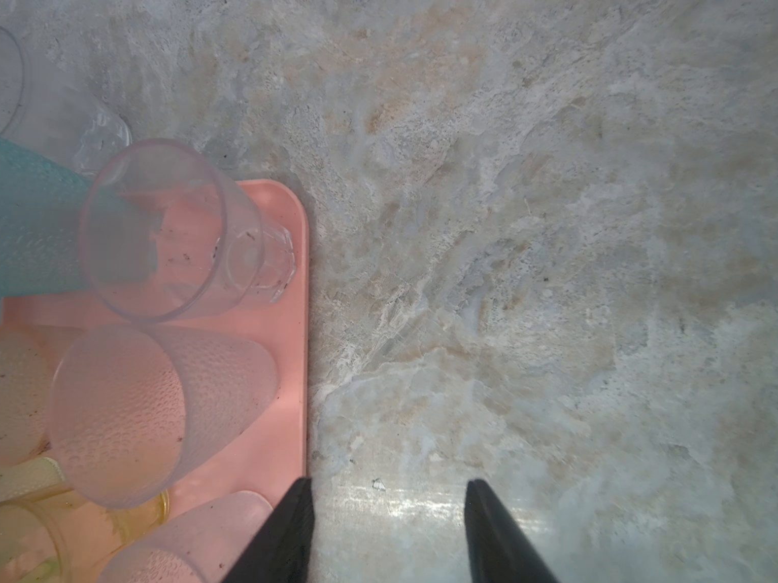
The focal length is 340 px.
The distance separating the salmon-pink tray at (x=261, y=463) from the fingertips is 184 millimeters.
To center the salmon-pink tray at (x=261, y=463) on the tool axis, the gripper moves 89 millimeters left and 118 millimeters down.
